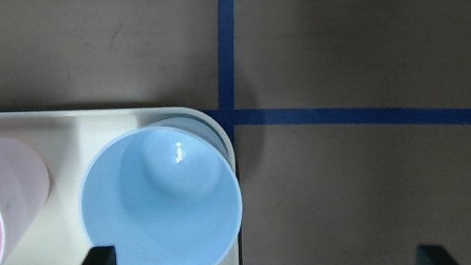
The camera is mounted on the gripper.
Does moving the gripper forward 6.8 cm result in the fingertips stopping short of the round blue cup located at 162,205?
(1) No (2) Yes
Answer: 2
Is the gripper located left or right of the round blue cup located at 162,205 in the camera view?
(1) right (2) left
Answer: 1
